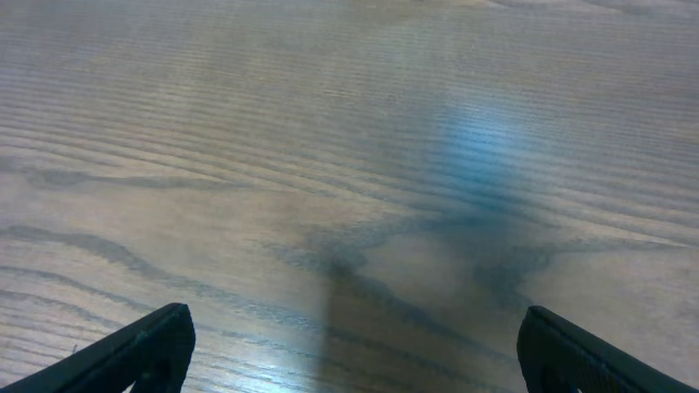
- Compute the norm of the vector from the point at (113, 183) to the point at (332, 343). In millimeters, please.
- Measured point to point, the point at (113, 183) and the point at (332, 343) are 181 mm apart.
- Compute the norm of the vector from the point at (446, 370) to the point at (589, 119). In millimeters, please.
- Measured point to point, the point at (446, 370) and the point at (589, 119) are 182 mm apart.
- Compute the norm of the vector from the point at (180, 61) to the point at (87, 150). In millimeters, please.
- Measured point to point, the point at (180, 61) and the point at (87, 150) are 95 mm apart.
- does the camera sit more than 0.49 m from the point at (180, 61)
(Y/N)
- N
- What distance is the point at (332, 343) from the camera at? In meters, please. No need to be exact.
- From the viewpoint of this photo, the point at (332, 343) is 0.19 m away.
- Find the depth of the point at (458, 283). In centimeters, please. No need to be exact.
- The point at (458, 283) is at a depth of 19 cm.
